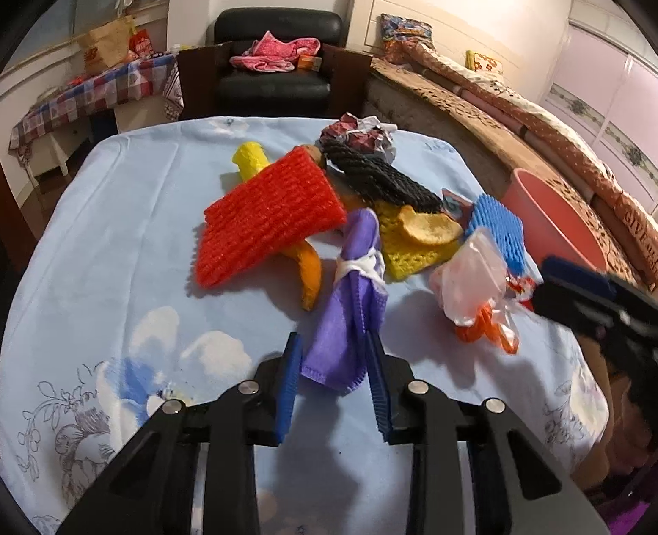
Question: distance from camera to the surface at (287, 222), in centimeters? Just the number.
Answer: 13.2

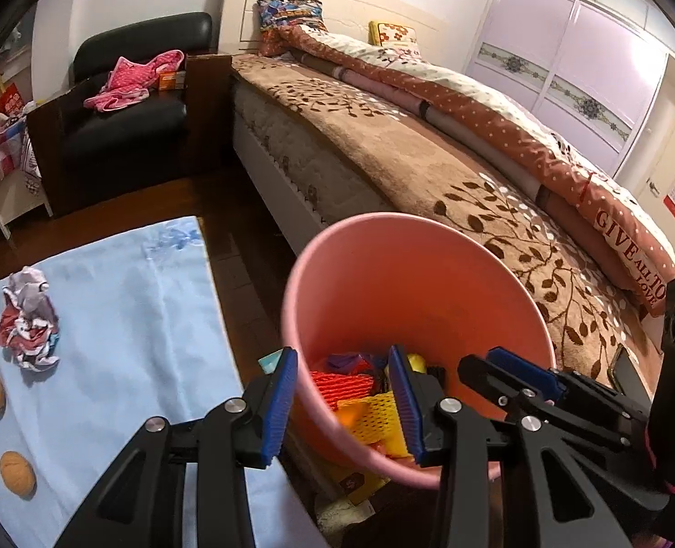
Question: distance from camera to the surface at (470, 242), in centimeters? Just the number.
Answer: 24.8

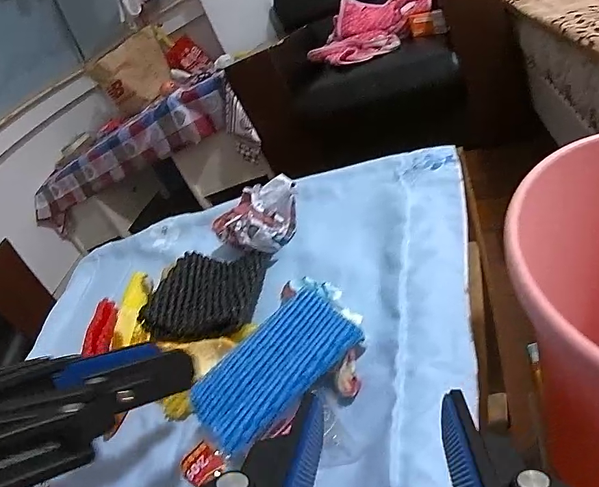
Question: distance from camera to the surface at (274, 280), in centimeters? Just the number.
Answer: 32.3

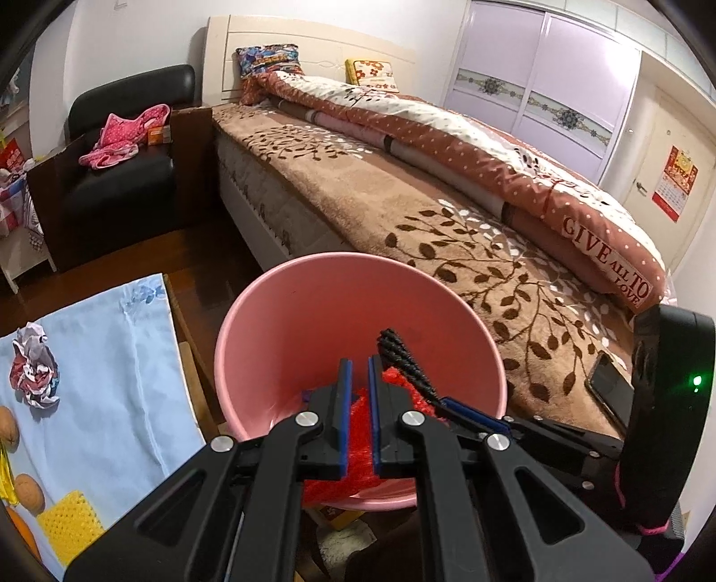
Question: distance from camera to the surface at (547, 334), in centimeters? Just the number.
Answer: 26.3

